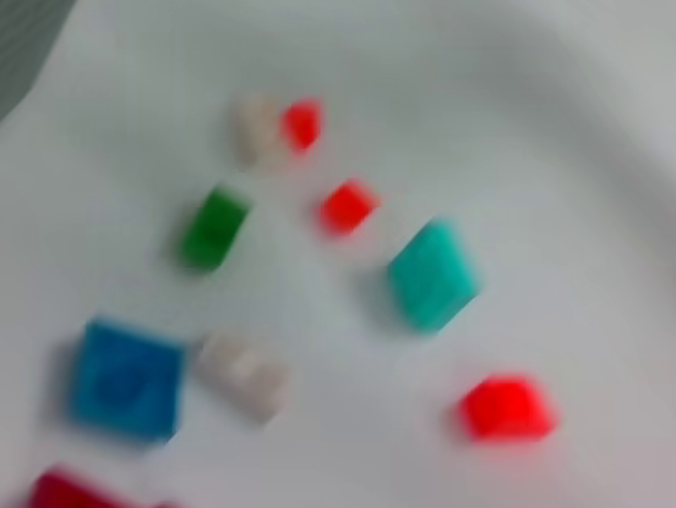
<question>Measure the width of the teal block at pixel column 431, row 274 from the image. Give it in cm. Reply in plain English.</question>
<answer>The true width of the teal block at pixel column 431, row 274 is 4 cm.</answer>
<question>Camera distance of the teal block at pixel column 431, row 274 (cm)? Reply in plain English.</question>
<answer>The camera is separated from the teal block at pixel column 431, row 274 by 41 cm.</answer>
